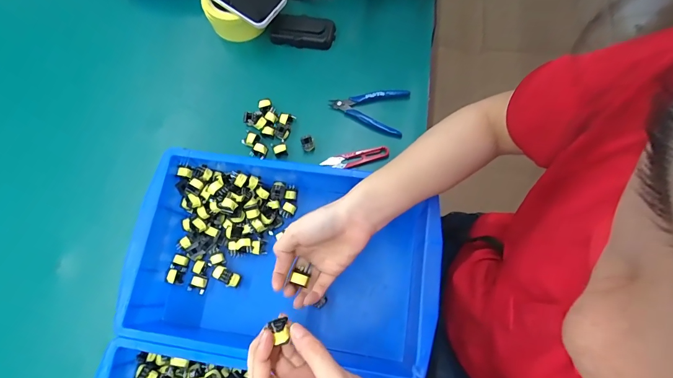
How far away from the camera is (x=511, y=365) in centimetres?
34.6

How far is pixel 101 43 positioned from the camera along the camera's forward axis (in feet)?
2.121

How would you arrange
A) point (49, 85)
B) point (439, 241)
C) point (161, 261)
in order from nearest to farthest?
point (439, 241) < point (161, 261) < point (49, 85)

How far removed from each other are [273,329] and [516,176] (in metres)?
0.582

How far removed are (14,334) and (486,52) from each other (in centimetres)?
157.5

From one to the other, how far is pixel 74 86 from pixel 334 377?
0.680 meters

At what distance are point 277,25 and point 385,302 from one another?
1.490 feet

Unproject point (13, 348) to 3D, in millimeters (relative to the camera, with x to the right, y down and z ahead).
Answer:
(-525, 259, 580)

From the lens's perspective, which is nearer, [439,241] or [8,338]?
[439,241]

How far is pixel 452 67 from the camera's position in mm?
1540

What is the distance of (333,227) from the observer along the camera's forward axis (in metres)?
0.358

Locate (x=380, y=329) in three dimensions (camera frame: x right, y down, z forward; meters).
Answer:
(0.058, 0.184, 0.468)

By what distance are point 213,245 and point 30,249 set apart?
386 mm

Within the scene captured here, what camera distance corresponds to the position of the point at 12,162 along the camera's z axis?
60.6 centimetres

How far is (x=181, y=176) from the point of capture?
0.473 metres

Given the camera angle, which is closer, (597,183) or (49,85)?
(597,183)

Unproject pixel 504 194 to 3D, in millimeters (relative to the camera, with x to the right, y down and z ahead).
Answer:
(337, 11, 714)

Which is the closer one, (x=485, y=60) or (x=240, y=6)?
(x=240, y=6)

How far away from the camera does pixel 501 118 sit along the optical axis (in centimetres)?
40.6

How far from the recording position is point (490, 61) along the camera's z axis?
1.446 metres

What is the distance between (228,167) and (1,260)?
0.467 meters

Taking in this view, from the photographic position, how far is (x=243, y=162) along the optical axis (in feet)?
1.494

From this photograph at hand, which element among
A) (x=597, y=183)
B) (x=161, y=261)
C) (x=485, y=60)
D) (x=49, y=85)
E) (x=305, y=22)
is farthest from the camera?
(x=485, y=60)
